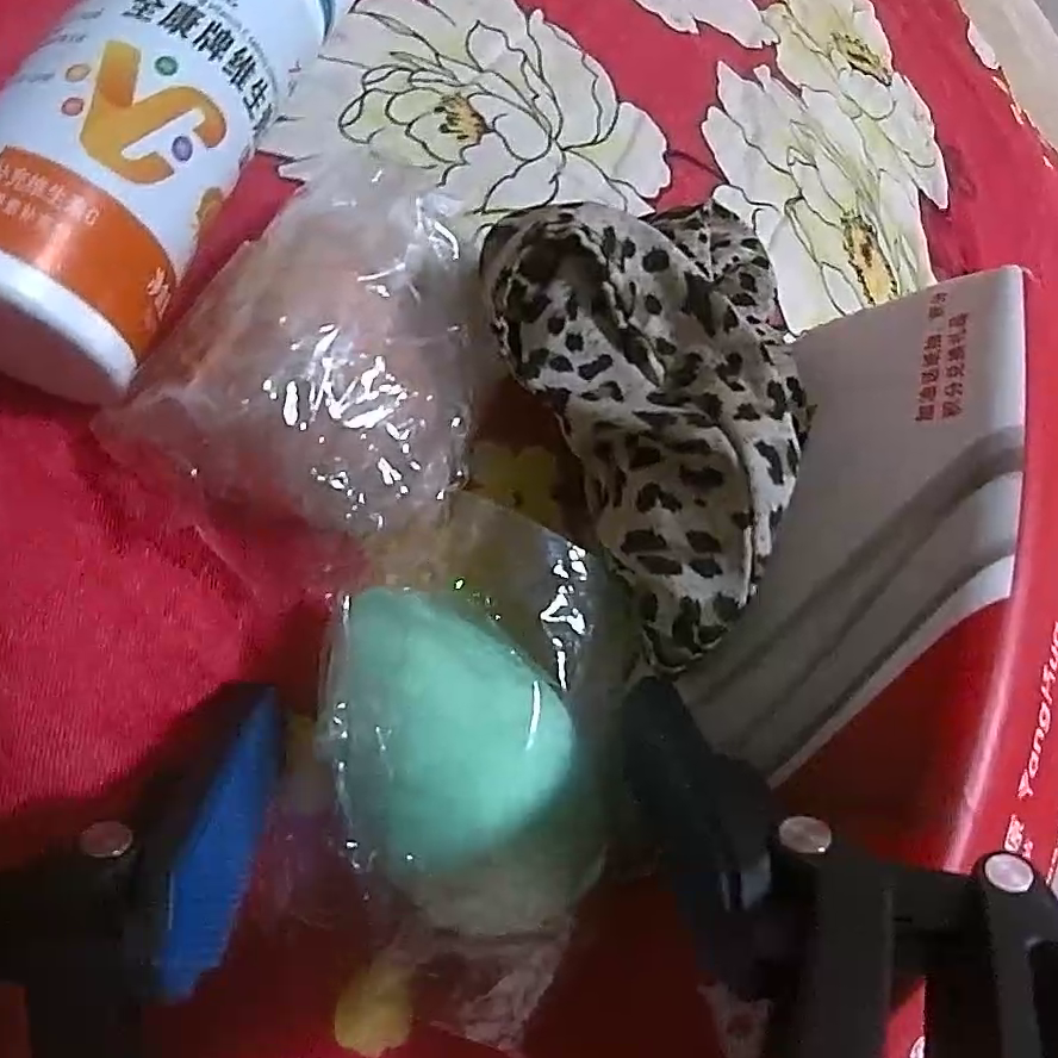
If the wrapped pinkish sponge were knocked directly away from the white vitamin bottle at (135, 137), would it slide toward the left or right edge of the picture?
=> right
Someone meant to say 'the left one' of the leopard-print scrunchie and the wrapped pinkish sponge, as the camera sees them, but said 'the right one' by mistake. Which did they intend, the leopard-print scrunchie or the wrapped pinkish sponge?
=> the wrapped pinkish sponge
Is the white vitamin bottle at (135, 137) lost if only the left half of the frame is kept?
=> no
